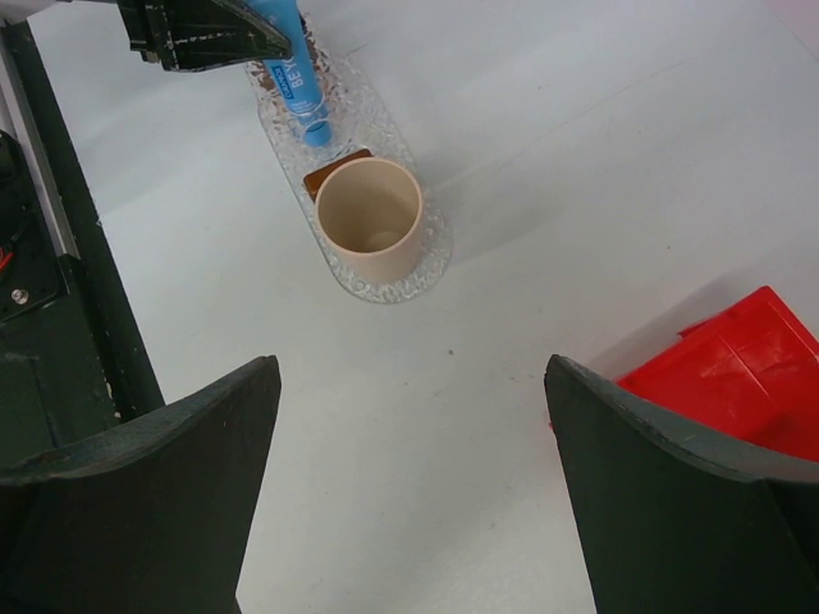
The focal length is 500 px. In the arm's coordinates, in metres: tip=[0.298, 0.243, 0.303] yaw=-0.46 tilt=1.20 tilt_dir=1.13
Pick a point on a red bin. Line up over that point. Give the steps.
Red bin: at (730, 371)
Going straight down, the gripper lands at: (433, 434)
Error right in the image ~ 0.247 m
Error up in the image ~ 0.046 m
Image right, in the arm's axes = (cos(yaw), sin(yaw)) = (cos(-0.46), sin(-0.46)) = (0.896, -0.444)
Image up, in the arm's axes = (-sin(yaw), cos(yaw)) = (0.444, 0.896)
Move = error right * image right + error up * image up = 0.247 * (0.896, -0.444) + 0.046 * (0.444, 0.896) = (0.242, -0.068) m
Goal = tip + move = (0.298, 0.243) + (0.242, -0.068) = (0.540, 0.175) m
Distance to move = sqrt(0.242**2 + (-0.068)**2) = 0.251 m
Lined up before the move (within 0.02 m)? 0.251 >= 0.02, so no
